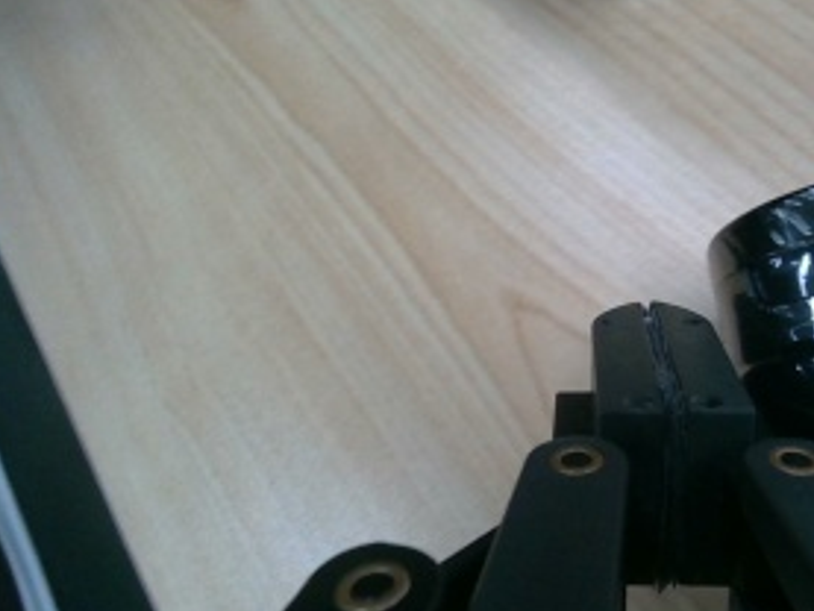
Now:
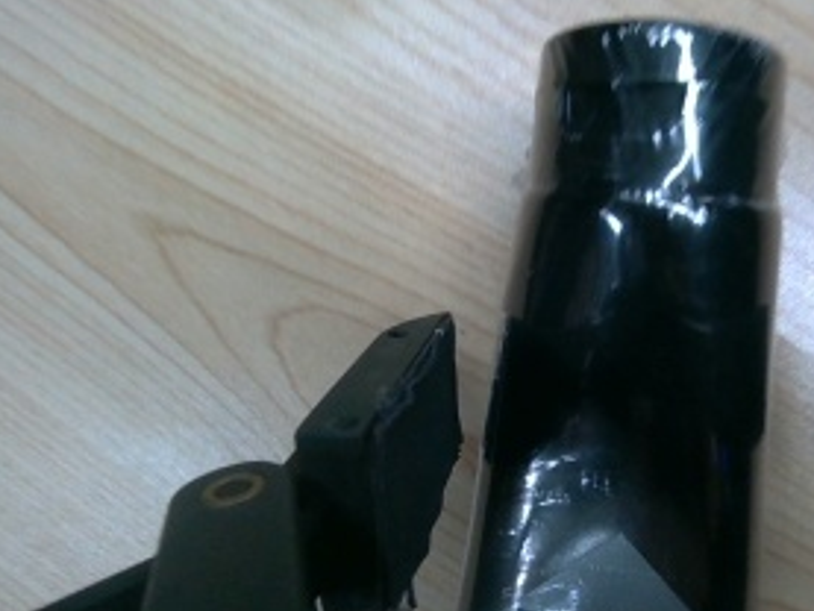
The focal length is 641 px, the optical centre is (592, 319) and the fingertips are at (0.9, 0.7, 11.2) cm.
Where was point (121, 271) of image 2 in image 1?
[479, 335]
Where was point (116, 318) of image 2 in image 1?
[464, 374]
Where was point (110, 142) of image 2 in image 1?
[499, 229]
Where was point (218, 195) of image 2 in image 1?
[575, 284]
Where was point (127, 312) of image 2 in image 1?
[474, 371]
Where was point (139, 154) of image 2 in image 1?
[519, 242]
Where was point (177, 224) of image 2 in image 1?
[535, 303]
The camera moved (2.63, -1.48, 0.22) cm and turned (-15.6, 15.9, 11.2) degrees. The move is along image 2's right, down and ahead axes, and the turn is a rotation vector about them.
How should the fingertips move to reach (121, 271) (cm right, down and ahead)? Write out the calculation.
Match in image 1: (479, 335)
Lens distortion: small
Corrected for the turn = (479, 335) rotated by (15.6, -15.9, -11.2) degrees = (263, 194)
Parallax in x = 263 - 121 = 142 px
Pixels from centre = 263 - 592 = -329 px
Depth = (focal length × move right - pixels from centre × move ahead) / parallax = (641 × 2.63 - (-329) × 0.22) / 142 = (1685.83 - (-72.38)) / 142 = 1758.21 / 142 = 12.4 cm
Right of the camera = (x - centre x) × depth / focal length = (121 - 592) × 12.4 / 641 = -9.1 cm
Down from the camera = (y - centre y) × depth / focal length = (271 - 319) × 12.4 / 641 = -0.9 cm
From the fingertips = (right, down, depth) - fingertips = (-9.1, -0.9, 12.4) - (0.9, 0.7, 11.2) = (-10.0, -1.6, 1.2) cm
Between the fingers? no
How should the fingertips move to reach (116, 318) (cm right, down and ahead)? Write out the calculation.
Match in image 1: (464, 374)
Lens distortion: small
Corrected for the turn = (464, 374) rotated by (15.6, -15.9, -11.2) degrees = (258, 240)
Parallax in x = 258 - 116 = 142 px
Pixels from centre = 258 - 592 = -334 px
Depth = (focal length × move right - pixels from centre × move ahead) / parallax = (641 × 2.63 - (-334) × 0.22) / 142 = (1685.83 - (-73.48)) / 142 = 1759.31 / 142 = 12.4 cm
Right of the camera = (x - centre x) × depth / focal length = (116 - 592) × 12.4 / 641 = -9.2 cm
Down from the camera = (y - centre y) × depth / focal length = (318 - 319) × 12.4 / 641 = 0.0 cm
From the fingertips = (right, down, depth) - fingertips = (-9.2, 0.0, 12.4) - (0.9, 0.7, 11.2) = (-10.1, -0.7, 1.2) cm
Between the fingers? no
